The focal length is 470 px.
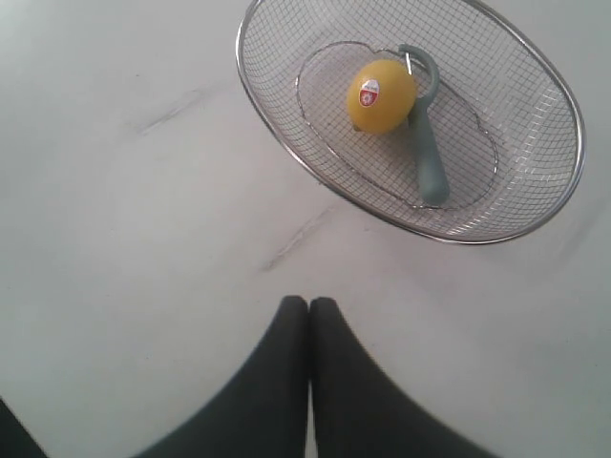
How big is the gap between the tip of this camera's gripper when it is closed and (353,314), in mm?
282

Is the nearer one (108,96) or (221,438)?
(221,438)

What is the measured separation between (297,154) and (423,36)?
0.203 meters

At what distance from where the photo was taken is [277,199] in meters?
0.428

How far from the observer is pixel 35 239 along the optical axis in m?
0.422

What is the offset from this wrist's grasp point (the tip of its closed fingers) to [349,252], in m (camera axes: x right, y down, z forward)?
(0.040, 0.007, 0.291)

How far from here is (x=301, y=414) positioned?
0.069m

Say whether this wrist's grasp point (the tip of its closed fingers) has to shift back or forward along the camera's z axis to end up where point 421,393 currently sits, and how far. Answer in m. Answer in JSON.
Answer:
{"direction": "forward", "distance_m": 0.252}

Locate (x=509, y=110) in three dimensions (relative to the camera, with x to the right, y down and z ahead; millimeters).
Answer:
(188, -90, 436)

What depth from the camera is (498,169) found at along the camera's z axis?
42.8 centimetres

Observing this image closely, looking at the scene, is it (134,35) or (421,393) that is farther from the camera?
(134,35)

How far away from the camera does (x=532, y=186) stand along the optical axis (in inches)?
15.30

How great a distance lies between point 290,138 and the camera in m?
0.445

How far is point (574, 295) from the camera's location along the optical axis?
0.395 metres

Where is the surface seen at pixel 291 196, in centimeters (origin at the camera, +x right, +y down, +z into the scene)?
(-1.2, -1.1, 42.9)

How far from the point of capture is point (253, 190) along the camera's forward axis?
1.417ft

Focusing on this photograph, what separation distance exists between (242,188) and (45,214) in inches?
7.02

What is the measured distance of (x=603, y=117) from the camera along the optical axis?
448 mm

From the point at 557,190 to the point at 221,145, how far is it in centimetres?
28.8

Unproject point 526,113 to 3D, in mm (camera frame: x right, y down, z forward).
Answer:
(196, -84, 420)

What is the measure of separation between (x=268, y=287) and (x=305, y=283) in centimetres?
3.1

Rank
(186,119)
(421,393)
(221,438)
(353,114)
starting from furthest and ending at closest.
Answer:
1. (186,119)
2. (353,114)
3. (421,393)
4. (221,438)

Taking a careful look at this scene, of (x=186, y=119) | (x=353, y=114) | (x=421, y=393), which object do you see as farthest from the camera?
(x=186, y=119)

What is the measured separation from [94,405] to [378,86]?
34.5 centimetres

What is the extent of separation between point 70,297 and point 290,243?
19.2 cm

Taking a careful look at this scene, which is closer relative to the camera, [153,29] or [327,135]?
[327,135]

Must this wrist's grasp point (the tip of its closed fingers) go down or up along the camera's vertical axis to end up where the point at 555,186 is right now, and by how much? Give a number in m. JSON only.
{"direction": "up", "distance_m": 0.049}
